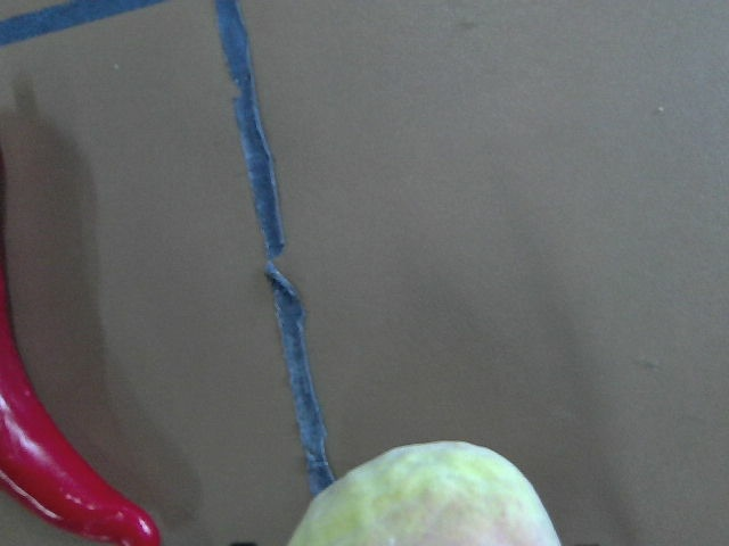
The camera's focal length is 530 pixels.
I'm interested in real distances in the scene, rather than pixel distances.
The distance from the spot at pixel (672, 34) to the spot at pixel (99, 61) is 20 centimetres.
The spot at pixel (702, 414) is at a depth of 16 centimetres.
Looking through the camera, the spot at pixel (284, 142) is about 18 centimetres away.
The distance between the lens and the spot at pixel (672, 34) is 18 centimetres.
From the viewpoint of this photo, the spot at pixel (99, 61) is 19 centimetres away.
The range from the camera to the spot at pixel (260, 522) is 17 centimetres.
